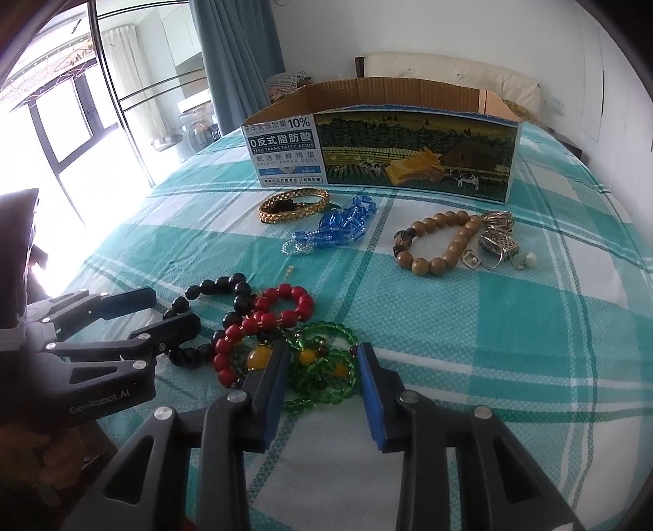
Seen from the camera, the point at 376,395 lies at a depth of 7.8 cm.
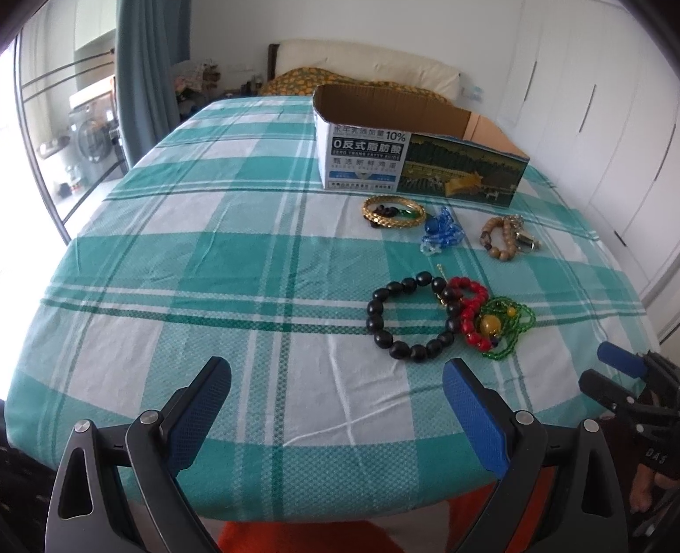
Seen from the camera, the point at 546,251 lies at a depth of 27.8 cm.
